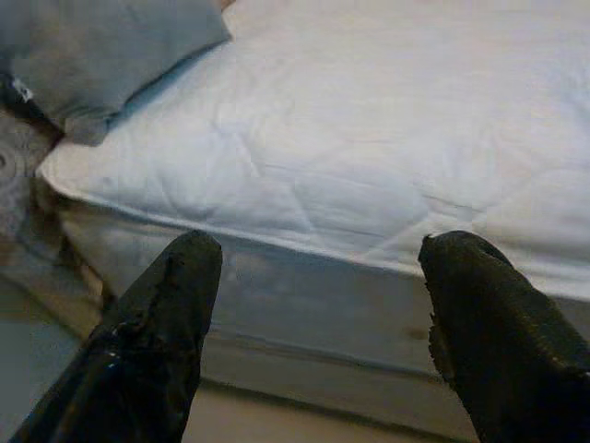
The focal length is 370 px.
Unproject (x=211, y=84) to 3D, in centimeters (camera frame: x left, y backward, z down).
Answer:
(12.9, -57.6, -20.7)

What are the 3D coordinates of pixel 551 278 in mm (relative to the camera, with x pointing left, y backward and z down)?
(-249, -365, 57)

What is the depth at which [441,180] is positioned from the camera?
1.288 ft

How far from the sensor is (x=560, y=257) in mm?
361

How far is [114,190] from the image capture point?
47.7 centimetres

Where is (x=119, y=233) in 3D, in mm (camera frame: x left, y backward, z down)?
(242, -515, 20)

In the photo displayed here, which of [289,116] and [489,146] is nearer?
[489,146]

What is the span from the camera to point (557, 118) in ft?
1.364

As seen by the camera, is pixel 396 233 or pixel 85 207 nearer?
pixel 396 233

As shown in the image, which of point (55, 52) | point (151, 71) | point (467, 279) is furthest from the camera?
point (151, 71)

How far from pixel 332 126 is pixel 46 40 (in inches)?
13.93

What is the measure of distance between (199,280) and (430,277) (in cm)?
5.9

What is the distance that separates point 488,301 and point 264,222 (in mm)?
369

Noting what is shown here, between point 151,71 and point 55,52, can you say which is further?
point 151,71

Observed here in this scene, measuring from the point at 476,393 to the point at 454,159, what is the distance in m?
0.365

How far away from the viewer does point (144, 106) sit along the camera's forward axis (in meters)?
0.548

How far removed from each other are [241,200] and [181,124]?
0.156m

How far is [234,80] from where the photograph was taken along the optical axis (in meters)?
0.579

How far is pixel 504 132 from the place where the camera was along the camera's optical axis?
411 mm

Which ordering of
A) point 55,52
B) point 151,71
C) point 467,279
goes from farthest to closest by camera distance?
point 151,71
point 55,52
point 467,279

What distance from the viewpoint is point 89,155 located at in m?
0.490

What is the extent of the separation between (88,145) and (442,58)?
1.691 feet

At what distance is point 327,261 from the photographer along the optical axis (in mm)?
431
